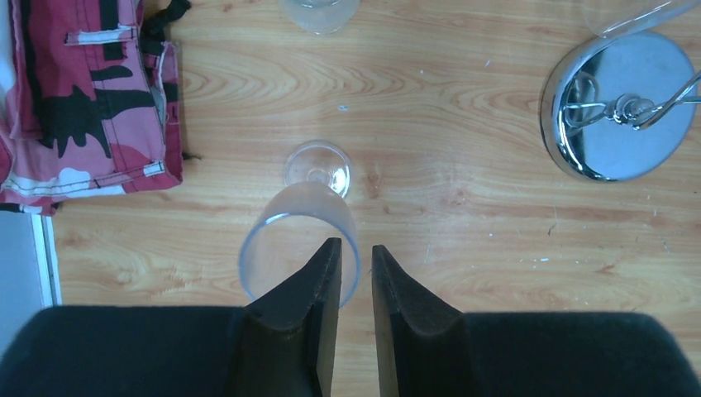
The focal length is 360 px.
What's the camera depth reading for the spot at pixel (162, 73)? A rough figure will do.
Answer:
0.31 metres
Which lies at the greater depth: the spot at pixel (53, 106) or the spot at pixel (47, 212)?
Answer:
The spot at pixel (47, 212)
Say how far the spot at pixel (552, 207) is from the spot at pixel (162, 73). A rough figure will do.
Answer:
0.40 metres
